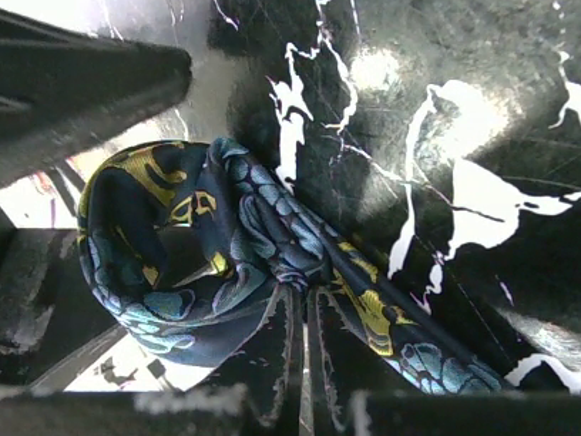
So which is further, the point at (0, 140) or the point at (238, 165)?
point at (238, 165)
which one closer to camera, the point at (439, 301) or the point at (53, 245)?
point at (439, 301)
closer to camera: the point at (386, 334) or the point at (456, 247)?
point at (456, 247)
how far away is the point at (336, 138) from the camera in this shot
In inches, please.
4.4
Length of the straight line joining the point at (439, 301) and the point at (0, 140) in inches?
3.8
